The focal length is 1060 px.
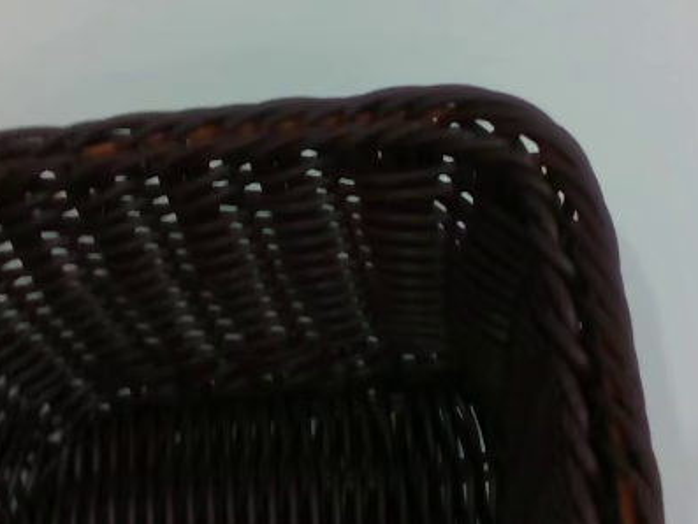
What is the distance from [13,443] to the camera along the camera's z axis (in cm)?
31.7

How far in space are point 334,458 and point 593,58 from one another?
171mm

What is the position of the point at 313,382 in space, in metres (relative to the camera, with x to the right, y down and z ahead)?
(-0.011, 0.037, 0.330)

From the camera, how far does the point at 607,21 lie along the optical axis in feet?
1.273

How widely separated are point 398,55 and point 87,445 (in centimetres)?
17.6

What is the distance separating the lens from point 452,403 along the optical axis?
32.2 centimetres

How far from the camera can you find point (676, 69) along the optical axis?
1.229ft

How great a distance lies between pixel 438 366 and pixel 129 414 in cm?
9.7

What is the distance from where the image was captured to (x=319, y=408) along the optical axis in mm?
326

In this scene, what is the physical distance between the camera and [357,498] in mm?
311

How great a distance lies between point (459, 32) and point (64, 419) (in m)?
0.196

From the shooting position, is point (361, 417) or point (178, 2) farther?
point (178, 2)

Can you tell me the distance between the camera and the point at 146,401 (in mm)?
332

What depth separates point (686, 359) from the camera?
1.065ft

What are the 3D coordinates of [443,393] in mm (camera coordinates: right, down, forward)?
(29, 40, 324)

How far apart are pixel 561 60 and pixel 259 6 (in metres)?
0.117

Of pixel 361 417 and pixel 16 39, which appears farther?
pixel 16 39

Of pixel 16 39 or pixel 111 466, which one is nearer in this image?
pixel 111 466

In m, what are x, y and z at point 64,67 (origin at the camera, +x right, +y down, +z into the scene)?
(-0.108, -0.074, 0.401)

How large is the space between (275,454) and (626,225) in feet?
0.441

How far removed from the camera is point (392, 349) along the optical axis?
12.68 inches
